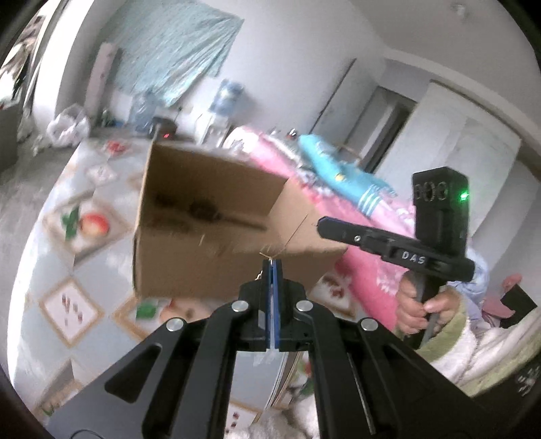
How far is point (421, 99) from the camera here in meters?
2.27

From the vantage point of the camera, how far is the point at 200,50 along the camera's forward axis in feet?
4.90

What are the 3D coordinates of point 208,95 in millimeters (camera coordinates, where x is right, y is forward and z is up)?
(-690, 1869, 1289)

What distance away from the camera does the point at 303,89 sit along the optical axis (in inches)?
91.68

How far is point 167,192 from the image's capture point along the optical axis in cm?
34.2

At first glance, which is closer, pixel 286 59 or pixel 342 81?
pixel 286 59

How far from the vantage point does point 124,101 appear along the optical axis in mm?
1399

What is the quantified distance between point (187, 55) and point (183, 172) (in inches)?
78.95

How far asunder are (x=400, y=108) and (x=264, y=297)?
154.45 inches

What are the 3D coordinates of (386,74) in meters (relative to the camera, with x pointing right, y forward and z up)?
(2.035, 2.654, 2.531)

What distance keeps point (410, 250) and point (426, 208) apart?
0.252 ft

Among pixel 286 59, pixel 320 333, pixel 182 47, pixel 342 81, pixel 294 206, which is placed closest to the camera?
pixel 320 333

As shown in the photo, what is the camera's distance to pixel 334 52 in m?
2.10

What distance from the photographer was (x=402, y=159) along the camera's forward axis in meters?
2.48

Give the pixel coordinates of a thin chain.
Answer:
[271, 258]

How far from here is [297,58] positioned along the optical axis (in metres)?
2.00

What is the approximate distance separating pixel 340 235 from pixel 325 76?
2960 mm
